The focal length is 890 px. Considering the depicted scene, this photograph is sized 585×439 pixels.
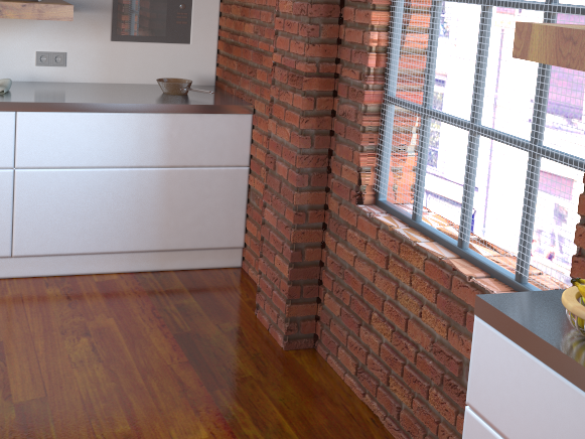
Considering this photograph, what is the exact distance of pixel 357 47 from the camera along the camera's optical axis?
335 cm

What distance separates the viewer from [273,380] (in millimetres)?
3521

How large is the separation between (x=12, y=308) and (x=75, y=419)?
1.03m

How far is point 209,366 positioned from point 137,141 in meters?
1.28

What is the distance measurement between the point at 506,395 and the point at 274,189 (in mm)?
2025

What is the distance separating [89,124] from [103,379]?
4.42 ft

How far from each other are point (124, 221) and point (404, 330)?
6.02 feet

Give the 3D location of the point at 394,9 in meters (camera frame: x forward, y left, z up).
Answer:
(3.20, -0.38, 0.77)

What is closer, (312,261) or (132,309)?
(312,261)

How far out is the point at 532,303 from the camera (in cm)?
201

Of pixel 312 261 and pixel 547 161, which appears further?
pixel 547 161

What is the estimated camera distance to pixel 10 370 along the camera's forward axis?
134 inches

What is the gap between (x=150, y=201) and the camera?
444 cm

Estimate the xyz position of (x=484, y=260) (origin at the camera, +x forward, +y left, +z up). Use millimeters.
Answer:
(2780, -586, -120)

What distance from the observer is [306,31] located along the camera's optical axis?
3437 mm

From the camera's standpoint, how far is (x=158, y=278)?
4480mm

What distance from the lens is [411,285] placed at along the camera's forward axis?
3.04 metres

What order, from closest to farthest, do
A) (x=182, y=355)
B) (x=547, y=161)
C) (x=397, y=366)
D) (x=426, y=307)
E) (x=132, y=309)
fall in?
(x=426, y=307)
(x=397, y=366)
(x=182, y=355)
(x=132, y=309)
(x=547, y=161)

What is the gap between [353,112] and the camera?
3.38 metres

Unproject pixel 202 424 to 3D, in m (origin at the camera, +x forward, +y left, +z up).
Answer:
(3.16, 0.31, -0.69)

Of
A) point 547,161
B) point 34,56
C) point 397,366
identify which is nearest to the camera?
point 397,366

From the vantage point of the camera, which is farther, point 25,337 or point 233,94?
point 233,94

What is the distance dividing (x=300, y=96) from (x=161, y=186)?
1.19 m
